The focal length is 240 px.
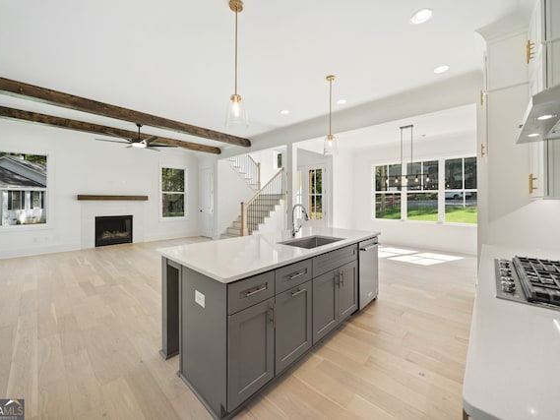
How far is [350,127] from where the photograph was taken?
4.58 metres

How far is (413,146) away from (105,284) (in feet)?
24.2

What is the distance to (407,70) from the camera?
3187 mm

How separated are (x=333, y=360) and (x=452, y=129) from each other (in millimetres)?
5512

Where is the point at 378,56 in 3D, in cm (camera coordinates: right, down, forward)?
(116, -181, 288)

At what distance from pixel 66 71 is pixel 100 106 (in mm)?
1094

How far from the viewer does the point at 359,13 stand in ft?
7.24

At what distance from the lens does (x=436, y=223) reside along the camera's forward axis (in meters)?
6.20

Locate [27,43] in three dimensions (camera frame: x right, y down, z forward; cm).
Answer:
(-270, -178, 256)

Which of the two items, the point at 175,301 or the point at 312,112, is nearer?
the point at 175,301

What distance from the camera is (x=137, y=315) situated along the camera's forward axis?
277 cm

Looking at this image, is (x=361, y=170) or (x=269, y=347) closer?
(x=269, y=347)

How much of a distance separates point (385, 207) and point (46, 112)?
8.15 m

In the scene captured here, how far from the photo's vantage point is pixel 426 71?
321 centimetres

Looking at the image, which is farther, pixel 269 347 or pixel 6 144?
pixel 6 144

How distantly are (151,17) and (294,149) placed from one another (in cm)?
380

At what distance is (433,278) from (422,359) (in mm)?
2406

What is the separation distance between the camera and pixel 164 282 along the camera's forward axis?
6.44 ft

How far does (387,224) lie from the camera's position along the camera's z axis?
23.1 feet

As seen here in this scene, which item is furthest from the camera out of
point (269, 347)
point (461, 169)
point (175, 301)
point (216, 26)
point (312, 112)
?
point (461, 169)

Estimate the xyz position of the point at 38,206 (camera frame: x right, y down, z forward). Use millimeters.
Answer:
(-5913, -93, 5864)

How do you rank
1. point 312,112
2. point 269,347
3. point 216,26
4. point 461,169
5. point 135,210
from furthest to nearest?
point 135,210 → point 461,169 → point 312,112 → point 216,26 → point 269,347

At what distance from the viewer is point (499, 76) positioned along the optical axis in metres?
2.33
